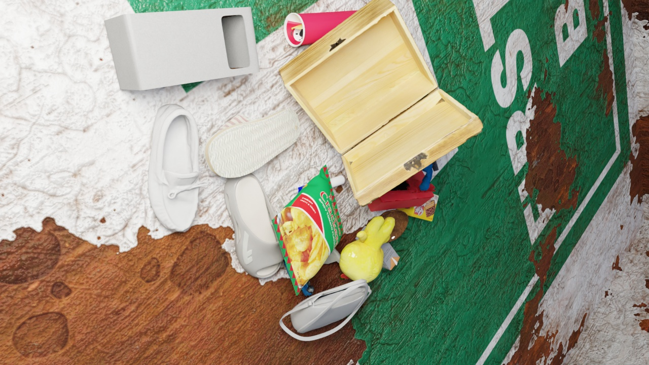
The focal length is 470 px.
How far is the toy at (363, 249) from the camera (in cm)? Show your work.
Edge pixels: (374, 217), (355, 280)
Actual size across the line of sight ≈ 16.9 cm
Size in pixels = sqrt((374 - 355)^2 + (280 - 217)^2) = 66 px
Distance = focal length * actual size / size in pixels = 470 * 16.9 / 66 = 120.3 cm
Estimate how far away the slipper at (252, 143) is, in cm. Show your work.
Edge pixels: (206, 160), (300, 129)
Actual size across the line of sight ≈ 21.0 cm
Size in pixels = sqrt((300 - 206)^2 + (160 - 129)^2) = 99 px
Distance = focal length * actual size / size in pixels = 470 * 21.0 / 99 = 99.7 cm
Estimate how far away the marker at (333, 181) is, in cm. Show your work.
Edge pixels: (299, 190), (345, 177)
Actual size across the line of sight ≈ 11.8 cm
Size in pixels = sqrt((345 - 299)^2 + (190 - 177)^2) = 48 px
Distance = focal length * actual size / size in pixels = 470 * 11.8 / 48 = 115.5 cm
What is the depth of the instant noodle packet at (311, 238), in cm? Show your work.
Edge pixels: (342, 176), (288, 274)
Actual size across the line of sight ≈ 25.7 cm
Size in pixels = sqrt((342 - 288)^2 + (274 - 176)^2) = 112 px
Distance = focal length * actual size / size in pixels = 470 * 25.7 / 112 = 107.8 cm
